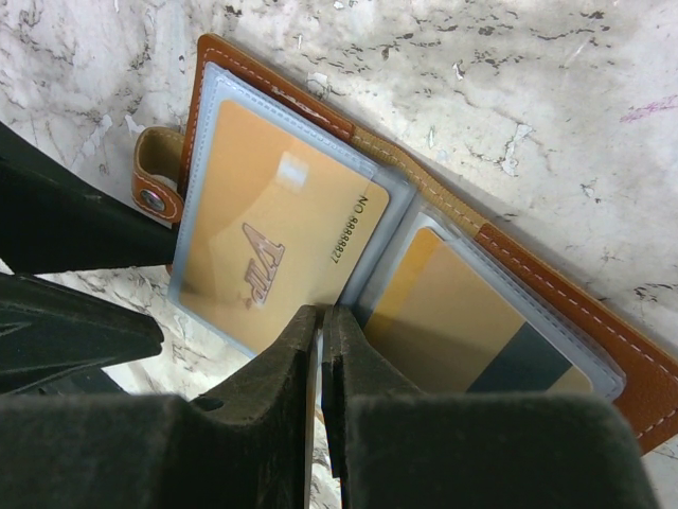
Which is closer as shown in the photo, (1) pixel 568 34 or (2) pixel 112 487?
(2) pixel 112 487

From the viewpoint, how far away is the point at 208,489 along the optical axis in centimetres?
4.1

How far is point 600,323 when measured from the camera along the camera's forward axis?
0.101 m

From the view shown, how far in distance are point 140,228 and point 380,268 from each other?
93 millimetres

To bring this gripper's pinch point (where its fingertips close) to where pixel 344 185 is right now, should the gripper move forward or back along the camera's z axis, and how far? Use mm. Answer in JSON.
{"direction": "back", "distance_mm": 25}

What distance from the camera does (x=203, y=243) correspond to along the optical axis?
0.156 metres

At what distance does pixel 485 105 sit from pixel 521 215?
27mm

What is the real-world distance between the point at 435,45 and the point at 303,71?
0.041m

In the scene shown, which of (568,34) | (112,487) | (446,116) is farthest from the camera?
(446,116)

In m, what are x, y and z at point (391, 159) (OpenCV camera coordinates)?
(0.014, -0.025, 0.121)

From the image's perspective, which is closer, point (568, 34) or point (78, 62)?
point (568, 34)

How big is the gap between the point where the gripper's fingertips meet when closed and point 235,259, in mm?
35

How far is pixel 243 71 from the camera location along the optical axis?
13.5 cm

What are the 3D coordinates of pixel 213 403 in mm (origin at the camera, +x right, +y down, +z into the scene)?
(-20, 24, 73)

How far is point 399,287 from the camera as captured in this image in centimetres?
12.8

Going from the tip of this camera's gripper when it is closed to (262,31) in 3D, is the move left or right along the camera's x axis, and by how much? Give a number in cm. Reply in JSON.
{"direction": "left", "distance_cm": 1.8}

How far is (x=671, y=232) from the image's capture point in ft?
0.304

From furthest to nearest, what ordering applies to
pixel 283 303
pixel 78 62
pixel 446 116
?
pixel 78 62 → pixel 283 303 → pixel 446 116

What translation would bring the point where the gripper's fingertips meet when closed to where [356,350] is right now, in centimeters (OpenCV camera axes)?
(0.8, 0.2, -4.8)

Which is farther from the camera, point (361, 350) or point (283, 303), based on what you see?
point (283, 303)

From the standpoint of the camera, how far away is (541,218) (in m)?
0.107

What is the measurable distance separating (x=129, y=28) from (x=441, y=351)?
0.162m

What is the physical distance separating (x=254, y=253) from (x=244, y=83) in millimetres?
52

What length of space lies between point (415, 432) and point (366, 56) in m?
0.110

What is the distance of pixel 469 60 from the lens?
0.106 meters

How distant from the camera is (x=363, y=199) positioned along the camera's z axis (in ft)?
0.406

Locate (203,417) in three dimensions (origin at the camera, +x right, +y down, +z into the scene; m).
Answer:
(-0.012, 0.014, 0.039)
